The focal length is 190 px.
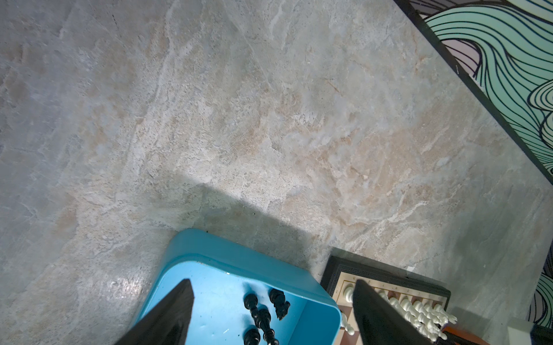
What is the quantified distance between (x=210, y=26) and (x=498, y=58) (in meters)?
0.451

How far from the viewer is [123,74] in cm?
16.3

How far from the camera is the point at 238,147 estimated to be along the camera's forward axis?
20.4cm

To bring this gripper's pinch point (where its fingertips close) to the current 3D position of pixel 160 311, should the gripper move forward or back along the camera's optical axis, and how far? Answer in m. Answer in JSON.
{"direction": "back", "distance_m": 0.023}

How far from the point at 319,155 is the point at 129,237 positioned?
8.38 inches

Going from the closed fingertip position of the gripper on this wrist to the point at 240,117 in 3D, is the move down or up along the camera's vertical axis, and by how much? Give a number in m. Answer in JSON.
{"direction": "up", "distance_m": 0.109}

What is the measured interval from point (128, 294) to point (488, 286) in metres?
0.682

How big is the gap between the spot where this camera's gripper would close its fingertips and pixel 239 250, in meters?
0.112

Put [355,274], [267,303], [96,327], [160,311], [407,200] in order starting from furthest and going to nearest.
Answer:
[407,200], [355,274], [267,303], [96,327], [160,311]

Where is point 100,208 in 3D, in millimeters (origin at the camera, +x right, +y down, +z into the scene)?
(-148, 25, 167)

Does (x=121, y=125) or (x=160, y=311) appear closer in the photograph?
(x=160, y=311)

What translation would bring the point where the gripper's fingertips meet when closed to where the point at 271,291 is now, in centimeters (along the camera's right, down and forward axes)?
(-0.1, 7.7, 13.9)

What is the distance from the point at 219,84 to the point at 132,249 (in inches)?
6.59

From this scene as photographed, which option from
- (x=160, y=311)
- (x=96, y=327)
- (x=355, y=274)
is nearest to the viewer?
(x=160, y=311)

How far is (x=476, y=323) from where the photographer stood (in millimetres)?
436

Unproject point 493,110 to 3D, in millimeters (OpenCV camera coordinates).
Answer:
(426, -121, 375)

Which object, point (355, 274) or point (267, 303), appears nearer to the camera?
point (267, 303)

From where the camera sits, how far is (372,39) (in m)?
0.249

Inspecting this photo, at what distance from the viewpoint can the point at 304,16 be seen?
21.3 cm

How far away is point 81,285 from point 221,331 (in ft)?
0.460

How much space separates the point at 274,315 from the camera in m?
0.239

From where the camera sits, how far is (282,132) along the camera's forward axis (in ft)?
0.720

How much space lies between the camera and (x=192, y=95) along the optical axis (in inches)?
7.20

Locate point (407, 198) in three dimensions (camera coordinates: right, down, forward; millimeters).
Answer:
(212, 31, 307)

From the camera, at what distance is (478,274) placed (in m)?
0.416

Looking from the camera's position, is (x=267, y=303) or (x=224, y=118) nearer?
(x=224, y=118)
